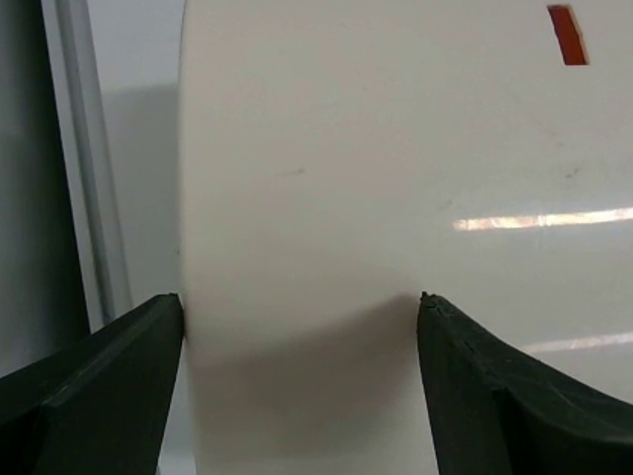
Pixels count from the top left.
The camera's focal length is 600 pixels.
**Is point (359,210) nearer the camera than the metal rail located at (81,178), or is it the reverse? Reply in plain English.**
Point (359,210), by the look of it.

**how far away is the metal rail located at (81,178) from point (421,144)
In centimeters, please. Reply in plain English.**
About 31.8 centimeters apart.

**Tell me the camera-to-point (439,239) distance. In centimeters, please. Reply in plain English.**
Roughly 14.5 centimeters from the viewpoint.

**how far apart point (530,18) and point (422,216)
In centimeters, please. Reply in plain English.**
Around 6.5 centimeters.

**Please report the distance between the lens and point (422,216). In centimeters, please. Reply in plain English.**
14.5 centimeters.

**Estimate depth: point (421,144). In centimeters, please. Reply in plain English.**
Estimated at 14.8 centimeters.

